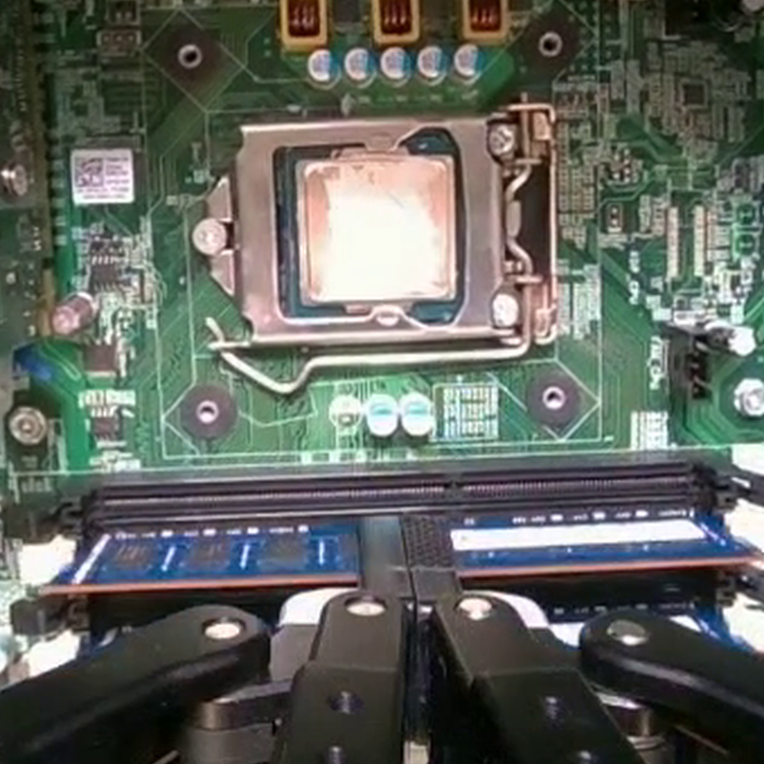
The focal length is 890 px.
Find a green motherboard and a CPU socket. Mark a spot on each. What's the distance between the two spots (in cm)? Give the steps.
Green motherboard: at (312, 107), depth ~ 18.5 cm
CPU socket: at (352, 233), depth ~ 18.5 cm
Offset in the image plane ~ 2.8 cm
Depth offset = 18.5 - 18.5 = 0.0 cm
Total distance = sqrt(offset in the image plane**2 + depth offset**2) = sqrt(2.8**2 + 0.0**2) = 2.8 cm
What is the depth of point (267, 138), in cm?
18.3
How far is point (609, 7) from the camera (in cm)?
18.6
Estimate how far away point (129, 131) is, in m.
0.187
